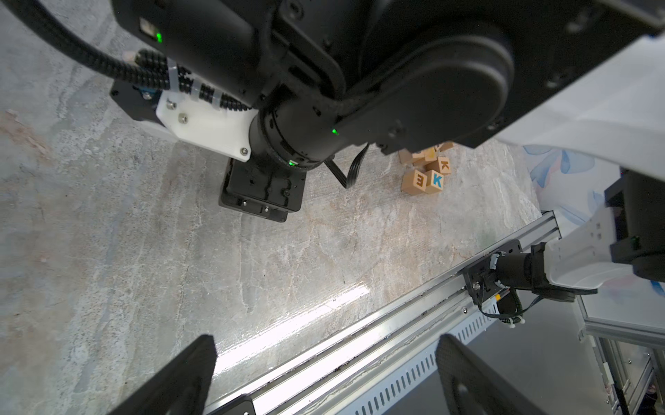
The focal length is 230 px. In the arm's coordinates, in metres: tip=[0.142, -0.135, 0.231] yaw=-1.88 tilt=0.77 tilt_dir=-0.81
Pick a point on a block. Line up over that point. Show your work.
Block: pixel (414, 179)
Where the gripper would land: (254, 286)
Offset right in the image ≈ 0.252 m
Offset up in the image ≈ 0.156 m
Image right, in the arm's axes = (cos(yaw), sin(yaw)) = (cos(-1.88), sin(-1.88)) = (-0.304, -0.953)
Image up, in the arm's axes = (-sin(yaw), cos(yaw)) = (0.953, -0.304)
Move = offset right * image right + offset up * image up = 0.252 * (-0.304, -0.953) + 0.156 * (0.953, -0.304) = (0.072, -0.288) m
Goal = tip + move = (0.142, -0.135) + (0.072, -0.288) = (0.214, -0.423) m
Length of the move = sqrt(0.072^2 + (-0.288)^2) = 0.297 m
Lined up before moving (within 0.02 m)? 0.297 >= 0.02, so no
